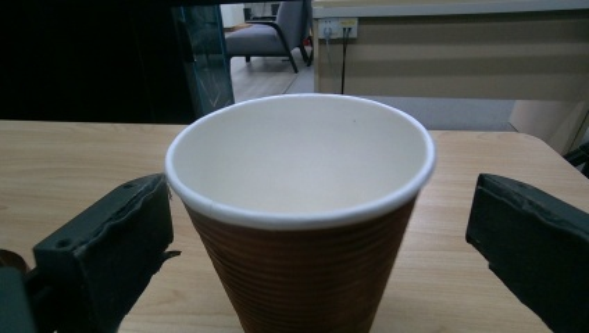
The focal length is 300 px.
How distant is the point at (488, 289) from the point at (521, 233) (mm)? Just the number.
126
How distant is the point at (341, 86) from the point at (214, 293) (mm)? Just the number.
1367
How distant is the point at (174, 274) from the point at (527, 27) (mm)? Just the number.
1550
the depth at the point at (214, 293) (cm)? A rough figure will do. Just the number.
18
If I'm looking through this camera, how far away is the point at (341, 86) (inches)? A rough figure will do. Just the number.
57
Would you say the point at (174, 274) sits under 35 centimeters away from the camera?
yes
